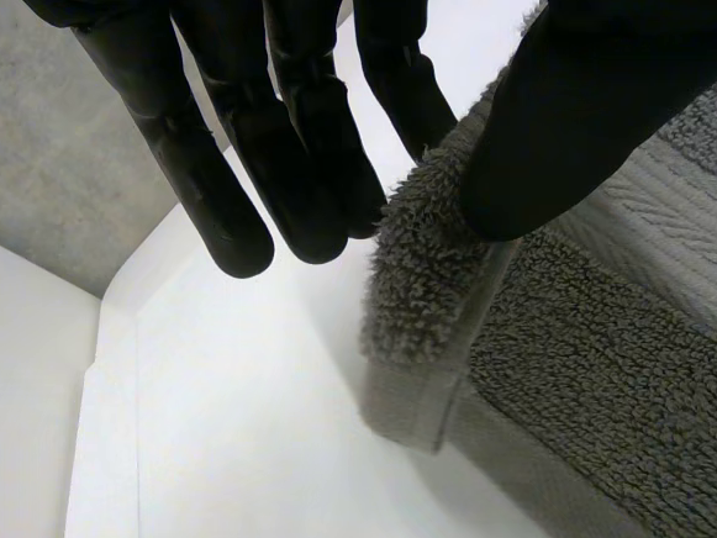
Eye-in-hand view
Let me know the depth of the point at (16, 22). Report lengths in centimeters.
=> Around 46.6 centimeters.
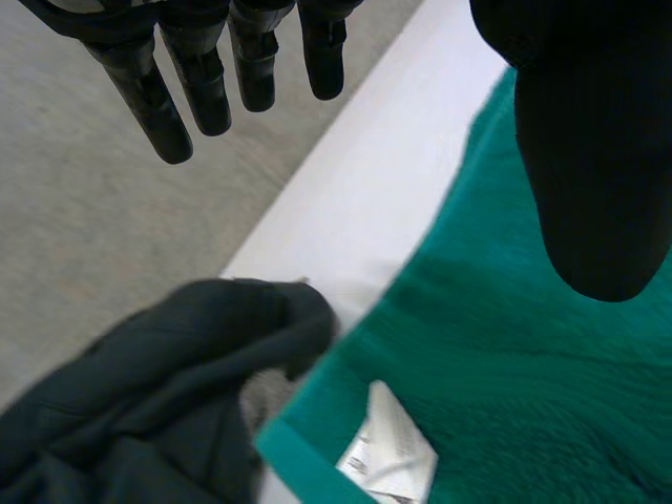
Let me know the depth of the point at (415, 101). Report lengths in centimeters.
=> Around 47.5 centimeters.
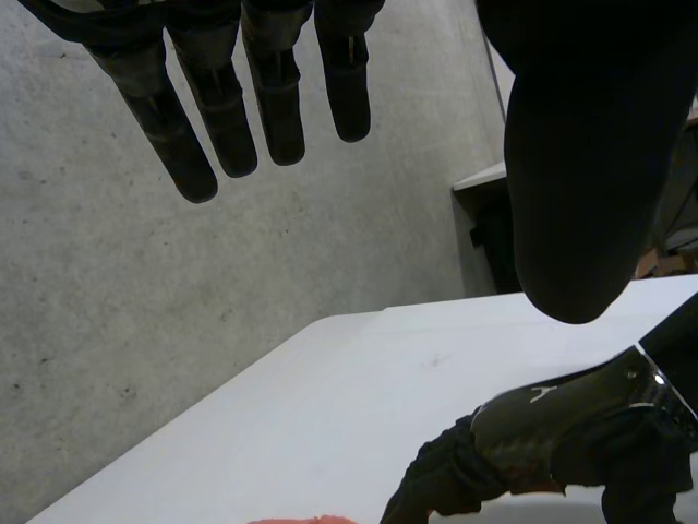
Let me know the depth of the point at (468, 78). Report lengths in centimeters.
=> Around 212.6 centimeters.
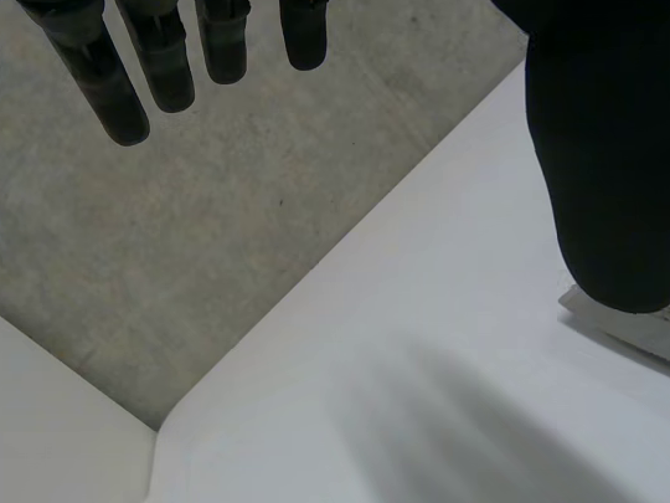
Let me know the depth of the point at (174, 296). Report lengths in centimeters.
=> Around 66.3 centimeters.
